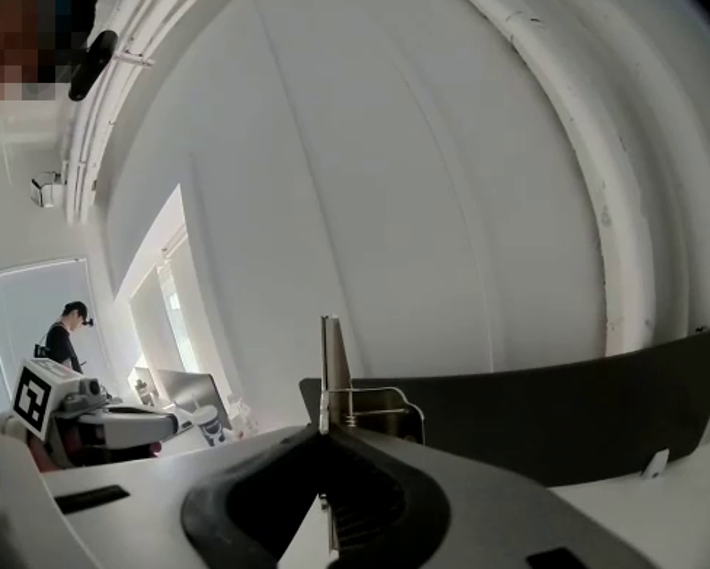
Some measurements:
viewer distance to the spot at pixel (396, 306) - 45.3 centimetres
Euclidean the spot at pixel (211, 203)–the spot at pixel (437, 285) - 74.6 centimetres
the spot at pixel (156, 342) distance from lens - 140.8 centimetres
the spot at pixel (437, 285) distance to camera - 41.9 centimetres
